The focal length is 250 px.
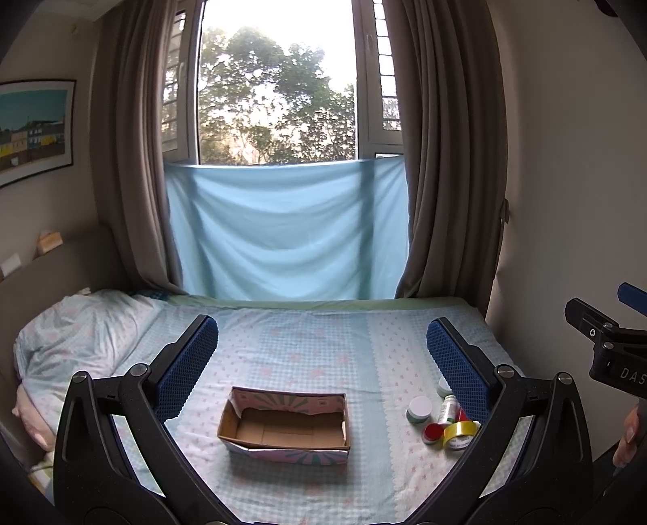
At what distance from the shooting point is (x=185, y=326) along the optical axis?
36.94 inches

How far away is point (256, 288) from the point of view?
4.500 ft

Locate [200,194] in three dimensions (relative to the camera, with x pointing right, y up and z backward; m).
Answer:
(-0.658, 0.282, -1.197)

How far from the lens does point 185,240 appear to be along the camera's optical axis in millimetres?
1296

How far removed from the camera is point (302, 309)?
3.568 feet

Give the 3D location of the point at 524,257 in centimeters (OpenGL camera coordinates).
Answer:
(85.9, -4.3, -80.8)

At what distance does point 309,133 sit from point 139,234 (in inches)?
39.05

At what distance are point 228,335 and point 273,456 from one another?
0.574 metres

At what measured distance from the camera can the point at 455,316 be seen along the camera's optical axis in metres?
0.944

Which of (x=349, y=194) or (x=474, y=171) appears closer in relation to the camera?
(x=474, y=171)

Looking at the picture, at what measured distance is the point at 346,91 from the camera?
1.039m

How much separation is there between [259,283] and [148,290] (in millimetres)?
659

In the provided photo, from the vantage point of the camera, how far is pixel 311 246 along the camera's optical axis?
127.5 centimetres

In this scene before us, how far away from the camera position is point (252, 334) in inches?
36.45

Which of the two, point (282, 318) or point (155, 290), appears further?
point (155, 290)

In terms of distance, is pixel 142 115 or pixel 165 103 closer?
pixel 142 115

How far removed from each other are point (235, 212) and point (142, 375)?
49.12 inches
